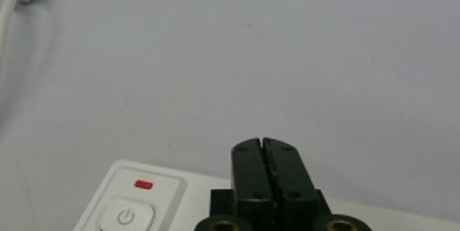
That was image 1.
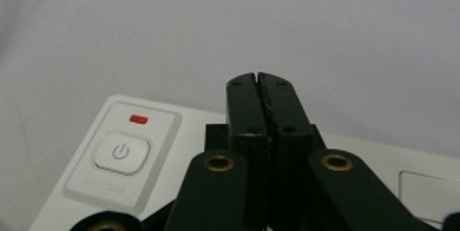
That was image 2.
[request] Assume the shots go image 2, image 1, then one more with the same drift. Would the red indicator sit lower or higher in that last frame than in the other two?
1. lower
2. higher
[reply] 1. lower
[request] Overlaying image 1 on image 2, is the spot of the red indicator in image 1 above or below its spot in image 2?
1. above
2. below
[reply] 2. below
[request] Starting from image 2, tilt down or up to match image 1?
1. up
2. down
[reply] 1. up
